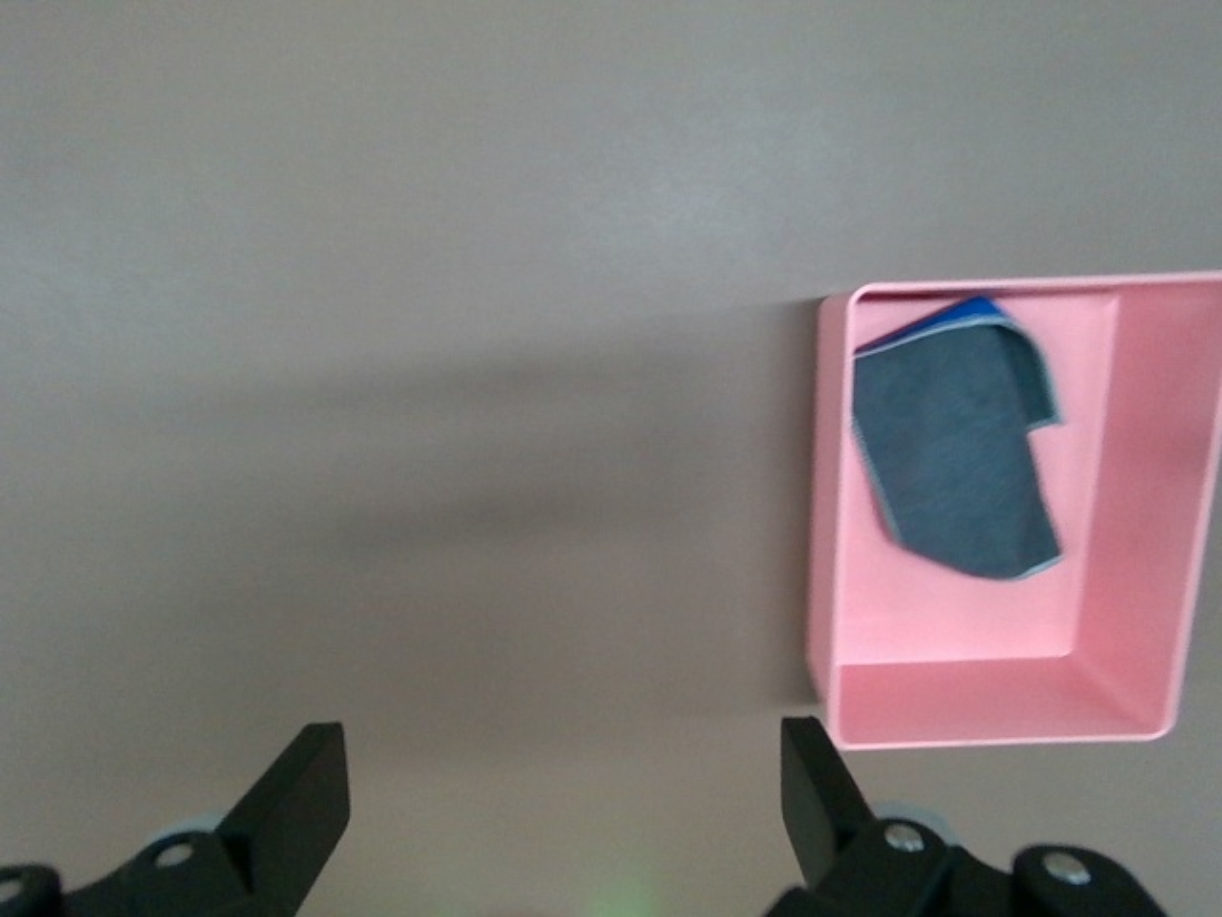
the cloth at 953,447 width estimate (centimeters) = 14.5
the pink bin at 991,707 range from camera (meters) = 0.554
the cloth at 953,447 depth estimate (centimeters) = 54.9
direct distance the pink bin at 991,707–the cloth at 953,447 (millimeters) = 199
